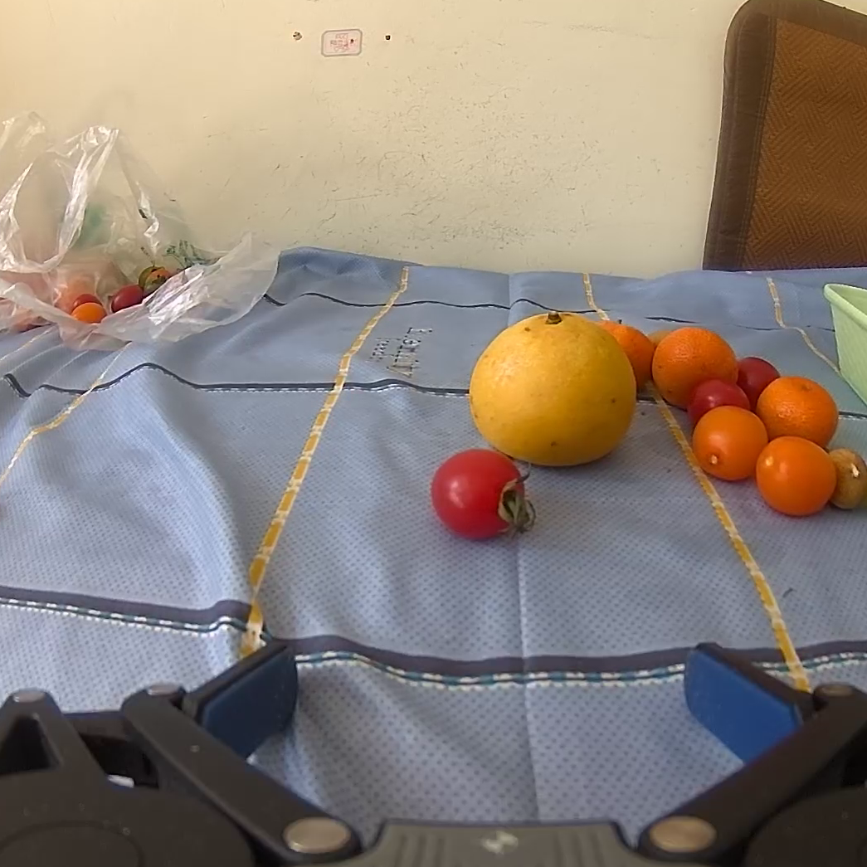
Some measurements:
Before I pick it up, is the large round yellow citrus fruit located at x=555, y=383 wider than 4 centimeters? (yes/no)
Yes.
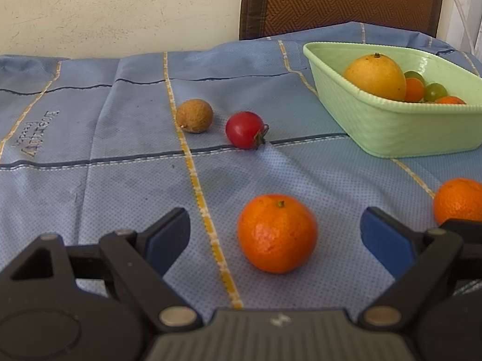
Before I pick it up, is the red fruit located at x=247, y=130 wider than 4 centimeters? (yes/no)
No.
